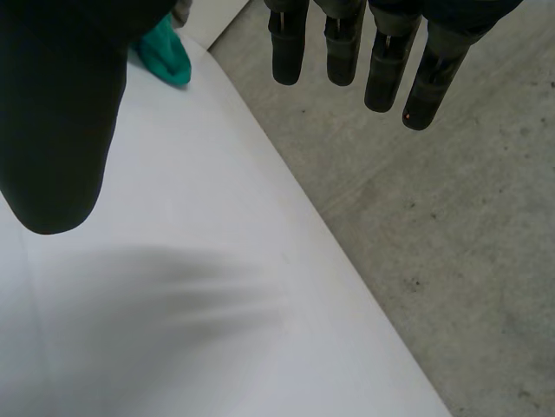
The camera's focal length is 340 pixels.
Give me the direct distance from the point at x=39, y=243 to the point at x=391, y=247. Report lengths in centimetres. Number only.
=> 54.6
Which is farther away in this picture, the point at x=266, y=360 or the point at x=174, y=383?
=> point at x=266, y=360
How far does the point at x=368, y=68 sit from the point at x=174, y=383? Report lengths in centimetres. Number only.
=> 66.5
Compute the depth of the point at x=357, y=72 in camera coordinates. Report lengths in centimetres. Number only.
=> 69.6
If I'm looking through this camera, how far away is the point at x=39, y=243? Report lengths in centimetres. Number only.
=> 19.3
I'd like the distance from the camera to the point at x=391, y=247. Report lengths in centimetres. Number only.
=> 61.4
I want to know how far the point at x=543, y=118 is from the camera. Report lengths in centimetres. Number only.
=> 52.2
